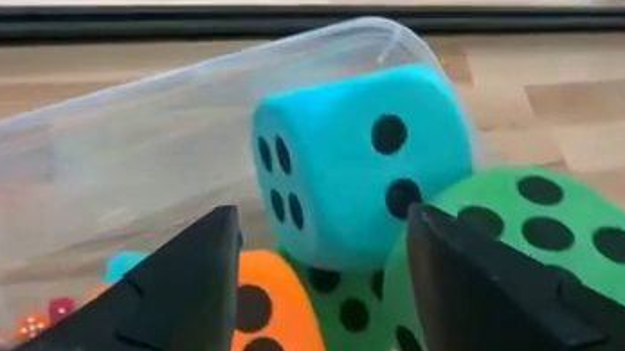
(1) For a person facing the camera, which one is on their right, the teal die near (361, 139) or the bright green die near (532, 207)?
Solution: the teal die
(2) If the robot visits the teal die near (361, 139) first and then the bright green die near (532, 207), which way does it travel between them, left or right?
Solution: right
